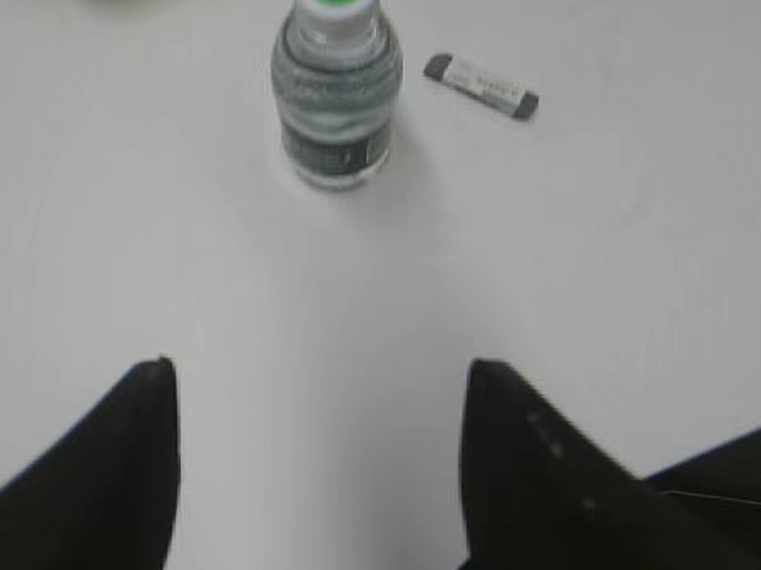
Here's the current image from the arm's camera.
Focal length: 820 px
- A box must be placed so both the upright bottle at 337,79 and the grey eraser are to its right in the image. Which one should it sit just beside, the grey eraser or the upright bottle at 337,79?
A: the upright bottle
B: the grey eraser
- A: the upright bottle
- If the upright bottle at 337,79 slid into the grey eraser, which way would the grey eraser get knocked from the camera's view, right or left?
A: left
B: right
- B: right
